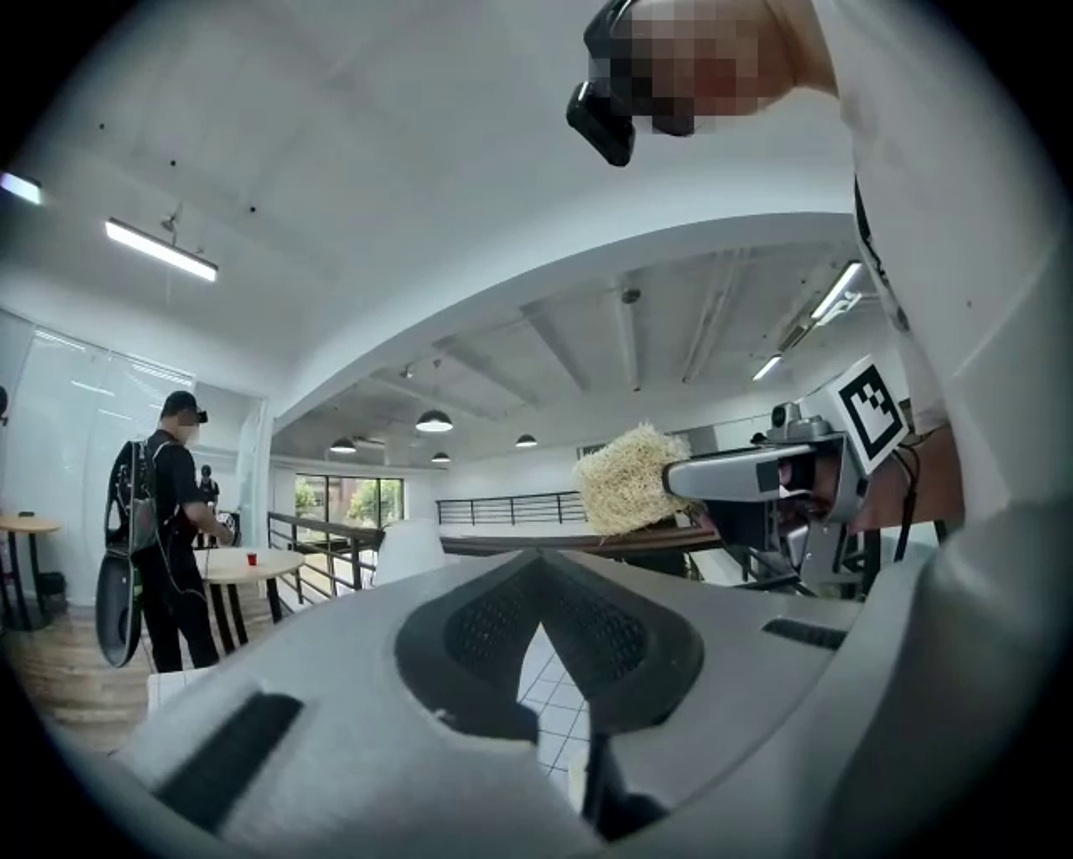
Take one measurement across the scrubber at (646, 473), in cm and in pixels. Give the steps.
Actual span ≈ 8.9 cm
Edge pixels: (581, 498), (689, 457)
Apparent span = sqrt((689 - 581)^2 + (498 - 457)^2) = 116 px
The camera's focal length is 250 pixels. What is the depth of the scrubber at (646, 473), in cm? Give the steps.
Distance from the camera = focal length * actual span / apparent span = 250 * 8.9 / 116 = 19.2 cm
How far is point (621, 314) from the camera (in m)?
3.48
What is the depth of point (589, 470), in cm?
19.7
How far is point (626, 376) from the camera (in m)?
5.86
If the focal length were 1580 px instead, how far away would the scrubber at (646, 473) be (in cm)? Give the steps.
Distance from the camera = focal length * actual span / apparent span = 1580 * 8.9 / 116 = 121.2 cm
